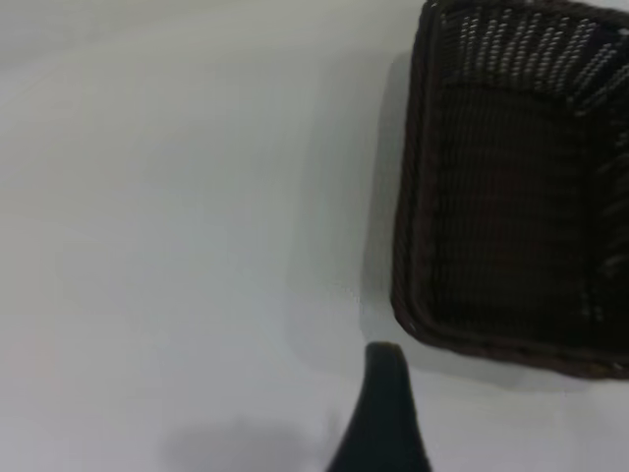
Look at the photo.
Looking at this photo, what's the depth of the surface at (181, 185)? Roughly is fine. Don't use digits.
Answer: Fifty-three centimetres.
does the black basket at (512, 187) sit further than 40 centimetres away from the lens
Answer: Yes.
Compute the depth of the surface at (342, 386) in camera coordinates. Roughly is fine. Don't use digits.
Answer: Forty-nine centimetres.
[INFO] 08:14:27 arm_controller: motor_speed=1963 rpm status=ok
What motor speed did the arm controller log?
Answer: It logged a motor speed of 1963 rpm.
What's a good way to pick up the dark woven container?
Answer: Grip it gently by its rim
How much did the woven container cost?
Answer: I can't tell its price from a photo.
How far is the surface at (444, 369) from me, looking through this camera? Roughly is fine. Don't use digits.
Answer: Forty-nine centimetres.
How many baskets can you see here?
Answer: Just one
